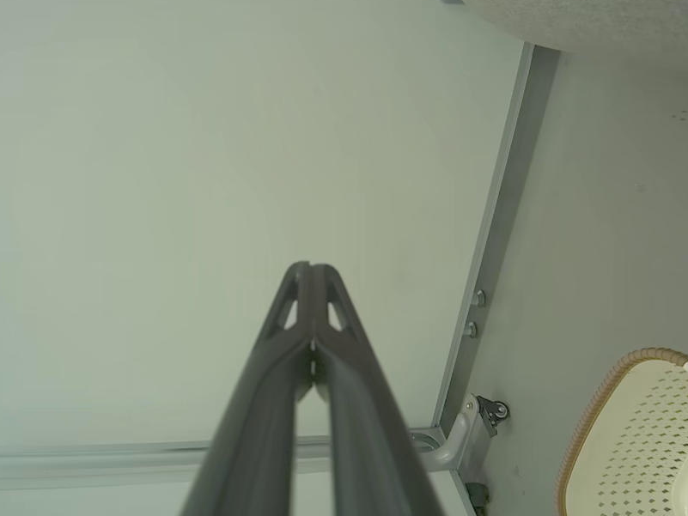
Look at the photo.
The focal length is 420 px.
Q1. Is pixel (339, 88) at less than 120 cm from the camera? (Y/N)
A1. Y

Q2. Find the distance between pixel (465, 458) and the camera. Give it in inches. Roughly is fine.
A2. 39 in

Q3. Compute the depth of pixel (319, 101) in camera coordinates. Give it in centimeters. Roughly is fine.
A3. 66 cm

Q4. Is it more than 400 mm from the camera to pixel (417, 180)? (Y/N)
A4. Y

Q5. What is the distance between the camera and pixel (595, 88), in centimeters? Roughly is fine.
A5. 65 cm

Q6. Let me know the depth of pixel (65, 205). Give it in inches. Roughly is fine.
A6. 27 in

